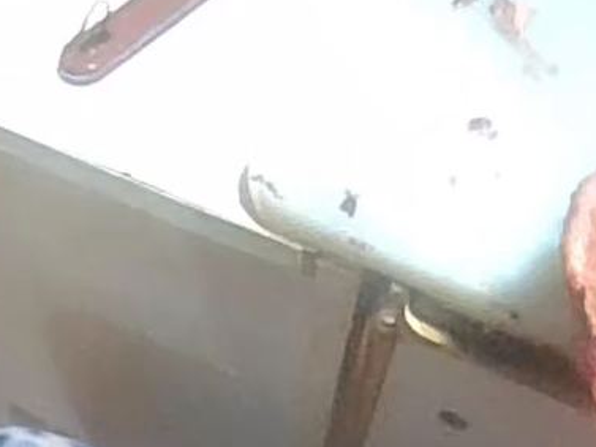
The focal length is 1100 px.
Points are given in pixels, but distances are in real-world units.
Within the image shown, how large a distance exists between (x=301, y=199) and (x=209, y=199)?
0.043m

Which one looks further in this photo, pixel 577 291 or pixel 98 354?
pixel 98 354

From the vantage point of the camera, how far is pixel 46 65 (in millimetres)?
472

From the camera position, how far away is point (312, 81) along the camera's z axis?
458mm

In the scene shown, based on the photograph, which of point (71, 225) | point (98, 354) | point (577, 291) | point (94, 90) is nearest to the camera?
point (577, 291)

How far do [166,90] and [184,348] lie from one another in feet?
0.505

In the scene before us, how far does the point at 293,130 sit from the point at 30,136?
108 millimetres

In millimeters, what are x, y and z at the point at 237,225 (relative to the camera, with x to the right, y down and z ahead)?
(-24, 1, 434)

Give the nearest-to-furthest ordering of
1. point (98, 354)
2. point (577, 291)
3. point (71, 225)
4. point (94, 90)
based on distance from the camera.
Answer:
point (577, 291) < point (94, 90) < point (71, 225) < point (98, 354)

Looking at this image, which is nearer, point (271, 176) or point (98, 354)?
point (271, 176)

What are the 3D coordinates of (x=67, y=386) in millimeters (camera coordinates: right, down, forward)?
(-152, 107, 723)

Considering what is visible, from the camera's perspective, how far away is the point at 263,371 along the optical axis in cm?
53.5

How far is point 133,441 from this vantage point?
72.4 cm

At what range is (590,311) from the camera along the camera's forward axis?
0.927 ft

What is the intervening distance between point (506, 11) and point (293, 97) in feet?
0.326

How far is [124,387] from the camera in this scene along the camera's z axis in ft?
2.161

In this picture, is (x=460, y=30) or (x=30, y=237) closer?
(x=460, y=30)

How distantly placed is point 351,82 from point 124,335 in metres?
0.213

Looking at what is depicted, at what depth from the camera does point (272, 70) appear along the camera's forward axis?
0.464 m

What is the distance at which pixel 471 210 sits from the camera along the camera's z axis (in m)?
0.418

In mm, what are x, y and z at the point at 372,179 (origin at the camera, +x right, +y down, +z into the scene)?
(28, -17, 420)

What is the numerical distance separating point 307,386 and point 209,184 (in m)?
0.127

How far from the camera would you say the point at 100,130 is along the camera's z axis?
45.7 centimetres
